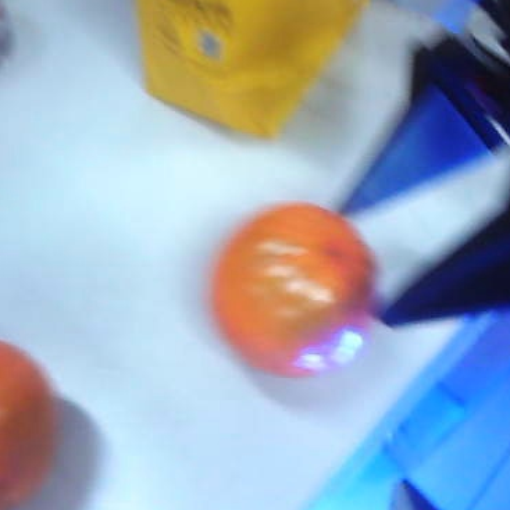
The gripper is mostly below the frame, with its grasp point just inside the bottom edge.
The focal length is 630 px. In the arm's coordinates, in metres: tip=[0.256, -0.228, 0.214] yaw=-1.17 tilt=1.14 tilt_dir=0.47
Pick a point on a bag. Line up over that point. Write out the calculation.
Bag: pixel (232, 4)
Going straight down, the gripper lands: below the image
Gap right in the image ≈ 0.005 m
Gap up in the image ≈ 0.250 m
Image right, in the arm's axes = (cos(yaw), sin(yaw)) = (cos(-1.17), sin(-1.17)) = (0.390, -0.921)
Image up, in the arm's axes = (-sin(yaw), cos(yaw)) = (0.921, 0.390)
Move = gap right * image right + gap up * image up = 0.005 * (0.390, -0.921) + 0.250 * (0.921, 0.390) = (0.232, 0.093) m
Target = tip + move = (0.256, -0.228) + (0.232, 0.093) = (0.488, -0.135) m
Length of the move = sqrt(0.232^2 + 0.093^2) = 0.250 m
Lined up before the move (within 0.02 m)? 0.250 >= 0.02, so no
